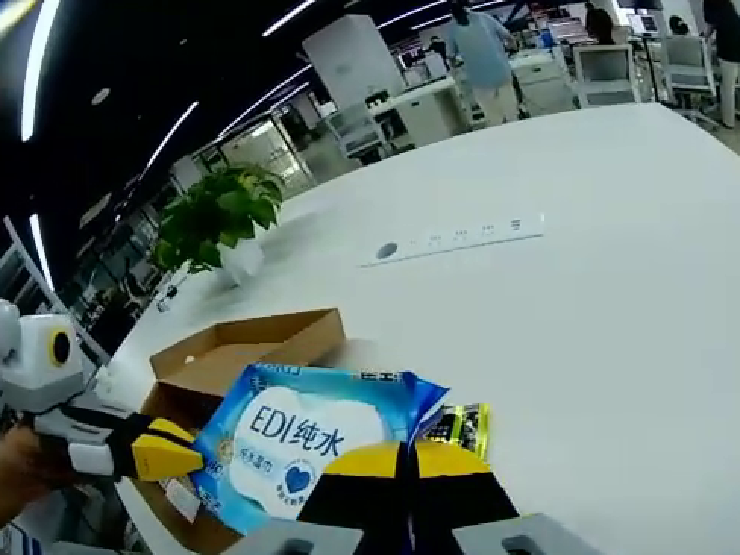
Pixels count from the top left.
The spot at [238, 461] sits 15.2 cm from the camera.
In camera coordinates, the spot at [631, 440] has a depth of 14.7 cm.
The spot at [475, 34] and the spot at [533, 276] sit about 250.0 cm from each other.
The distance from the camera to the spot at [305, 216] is 95.5 cm.
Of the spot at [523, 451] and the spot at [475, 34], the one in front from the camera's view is the spot at [523, 451].
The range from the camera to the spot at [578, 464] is 16.0 cm.
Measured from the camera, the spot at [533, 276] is 32.2 cm away.
